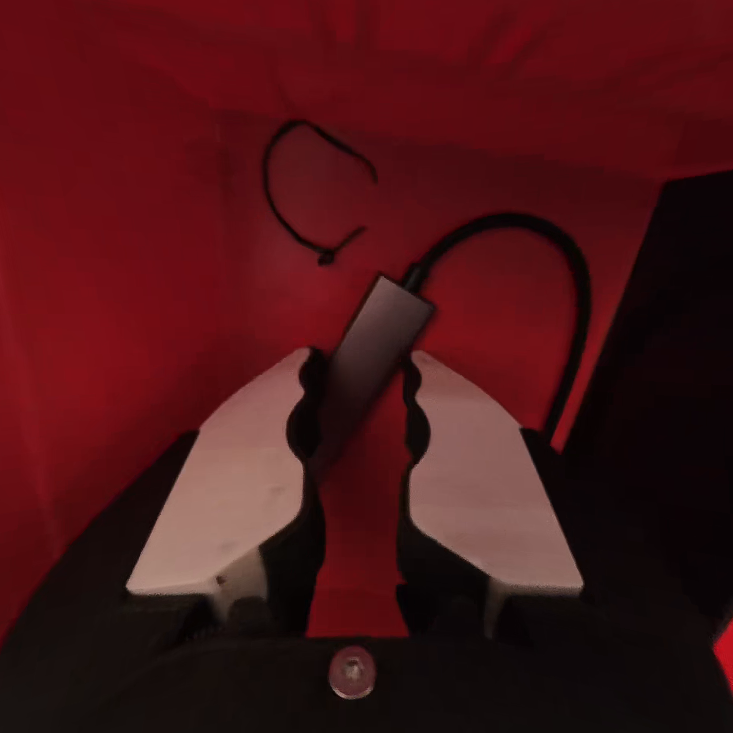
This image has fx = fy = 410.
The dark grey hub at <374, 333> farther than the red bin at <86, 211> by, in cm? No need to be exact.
6 cm
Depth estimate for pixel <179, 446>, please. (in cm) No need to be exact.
9 cm
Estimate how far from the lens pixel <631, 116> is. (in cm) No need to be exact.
8 cm
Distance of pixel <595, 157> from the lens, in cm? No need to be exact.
11 cm
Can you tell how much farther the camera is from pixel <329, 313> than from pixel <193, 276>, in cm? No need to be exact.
2 cm
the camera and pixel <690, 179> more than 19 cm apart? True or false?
False
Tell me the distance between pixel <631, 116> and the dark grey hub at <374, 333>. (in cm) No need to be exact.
8 cm
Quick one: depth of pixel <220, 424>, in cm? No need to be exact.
10 cm
